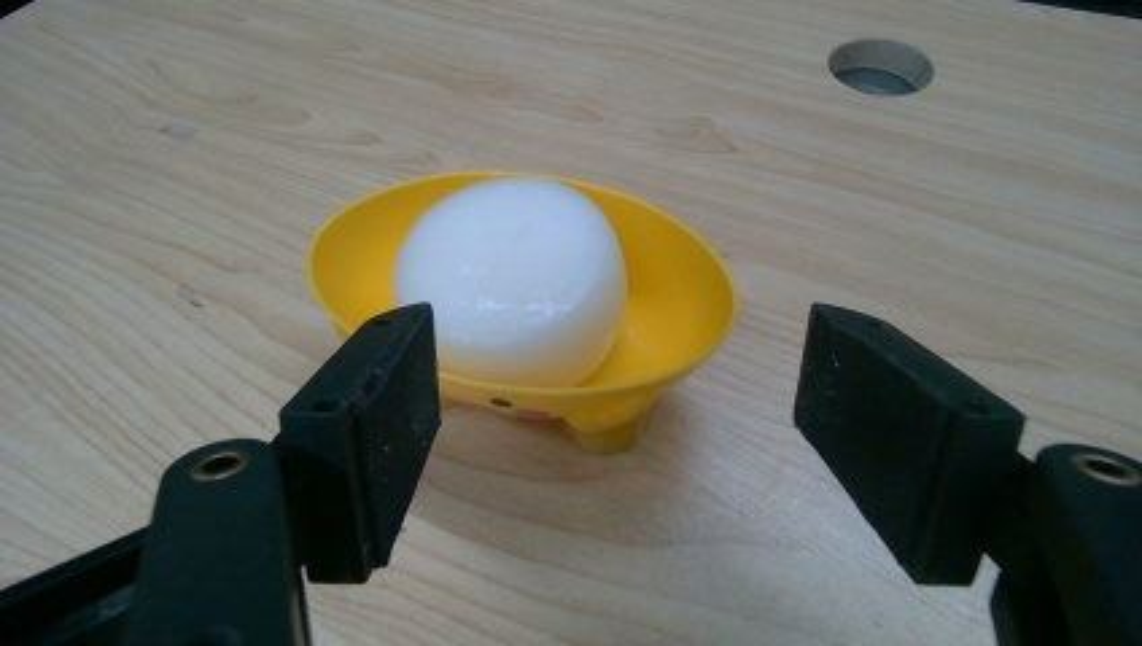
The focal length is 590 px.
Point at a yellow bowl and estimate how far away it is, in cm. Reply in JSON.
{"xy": [680, 313], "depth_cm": 17.4}
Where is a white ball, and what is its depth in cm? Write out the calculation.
Position in the image: (510, 259)
Edge pixels: (397, 282), (623, 282)
Span in the image = 623 - 397 = 226 px
Real span ≈ 6.2 cm
Depth = focal length * real span / span in the image = 590 * 6.2 / 226 = 16.2 cm
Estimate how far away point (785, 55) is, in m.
0.308
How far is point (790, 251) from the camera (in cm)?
23.4
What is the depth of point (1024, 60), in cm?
29.0
